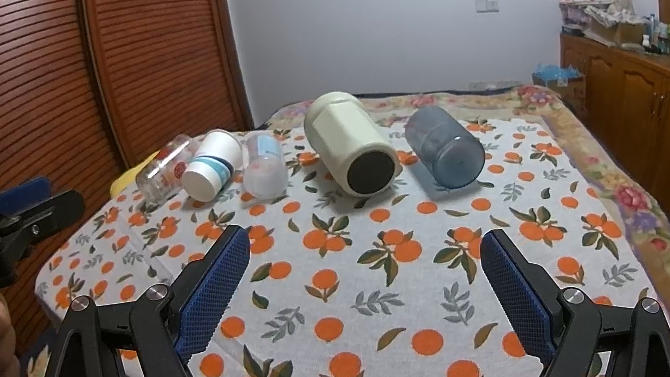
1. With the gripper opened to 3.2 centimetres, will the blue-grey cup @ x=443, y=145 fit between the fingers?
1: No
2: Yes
1: No
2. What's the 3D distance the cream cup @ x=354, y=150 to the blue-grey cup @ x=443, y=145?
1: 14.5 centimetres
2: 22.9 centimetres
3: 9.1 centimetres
3: 9.1 centimetres
